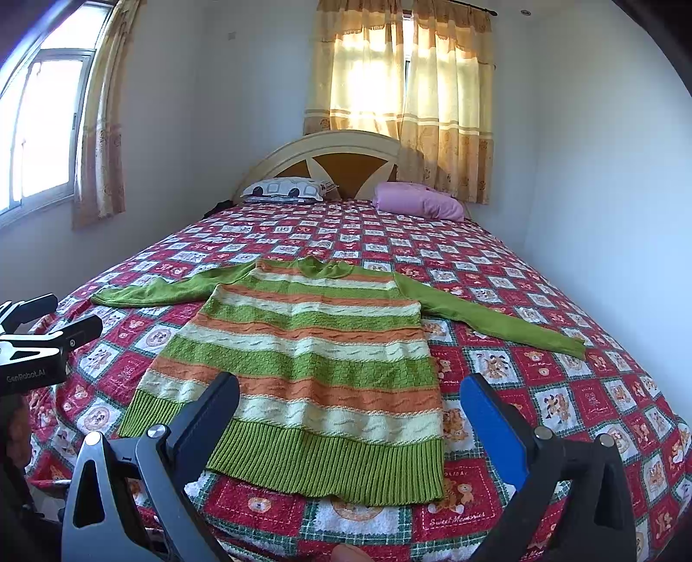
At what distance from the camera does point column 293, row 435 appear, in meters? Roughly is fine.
0.26 m
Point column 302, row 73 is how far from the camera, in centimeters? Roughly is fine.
156 cm
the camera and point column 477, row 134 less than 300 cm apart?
yep
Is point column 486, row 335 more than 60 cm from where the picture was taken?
nope
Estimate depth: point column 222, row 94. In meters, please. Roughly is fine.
1.63 m
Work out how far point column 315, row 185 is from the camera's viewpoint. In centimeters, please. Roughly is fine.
162 cm
